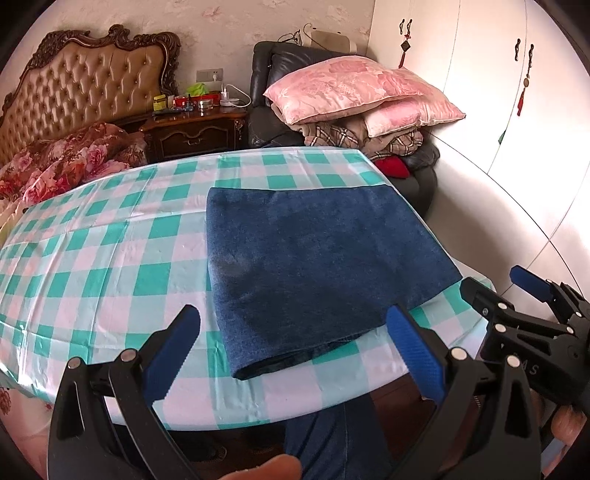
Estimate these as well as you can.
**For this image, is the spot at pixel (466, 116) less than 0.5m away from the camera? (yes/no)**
no

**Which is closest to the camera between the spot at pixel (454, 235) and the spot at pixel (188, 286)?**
Looking at the spot at pixel (454, 235) and the spot at pixel (188, 286), the camera sits closer to the spot at pixel (188, 286).

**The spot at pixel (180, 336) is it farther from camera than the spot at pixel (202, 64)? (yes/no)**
no

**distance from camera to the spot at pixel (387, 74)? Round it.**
From the lens, the spot at pixel (387, 74) is about 0.64m away.

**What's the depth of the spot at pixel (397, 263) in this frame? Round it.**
The z-distance from the camera to the spot at pixel (397, 263) is 0.28m.

